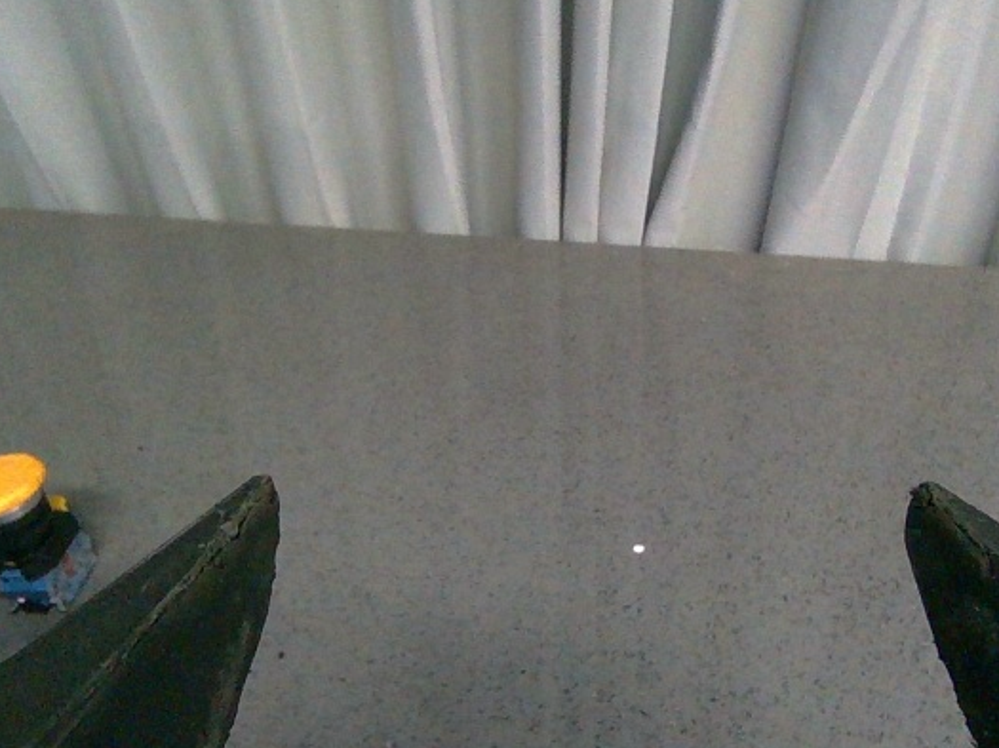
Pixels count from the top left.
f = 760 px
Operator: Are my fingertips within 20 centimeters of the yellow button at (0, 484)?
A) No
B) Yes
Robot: A
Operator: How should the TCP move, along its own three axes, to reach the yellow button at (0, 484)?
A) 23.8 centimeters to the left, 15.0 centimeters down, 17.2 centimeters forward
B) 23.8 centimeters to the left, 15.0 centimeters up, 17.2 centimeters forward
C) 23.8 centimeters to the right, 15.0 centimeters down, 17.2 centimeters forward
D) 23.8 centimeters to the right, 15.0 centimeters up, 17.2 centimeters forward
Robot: A
